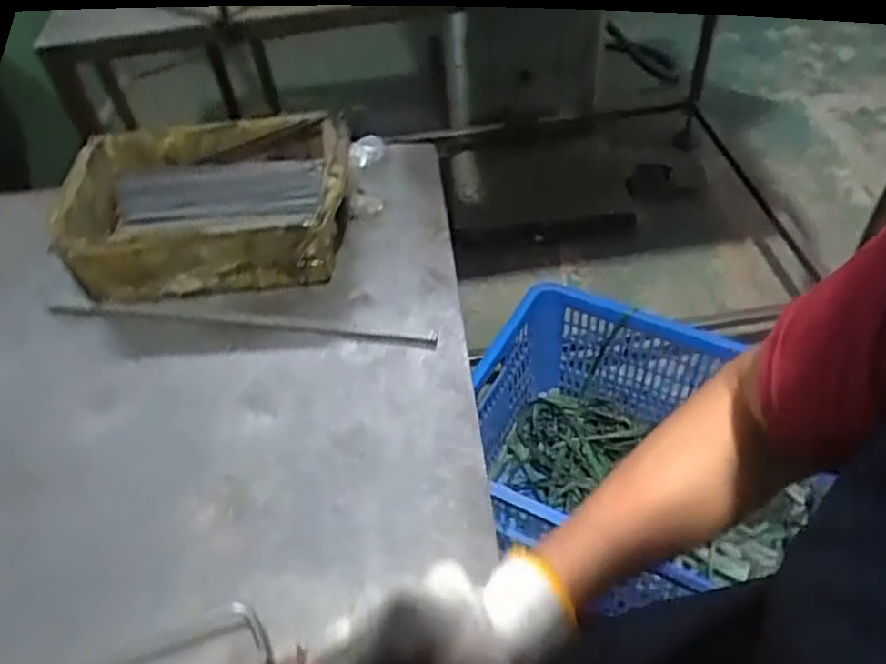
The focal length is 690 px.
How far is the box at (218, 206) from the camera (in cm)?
65.9
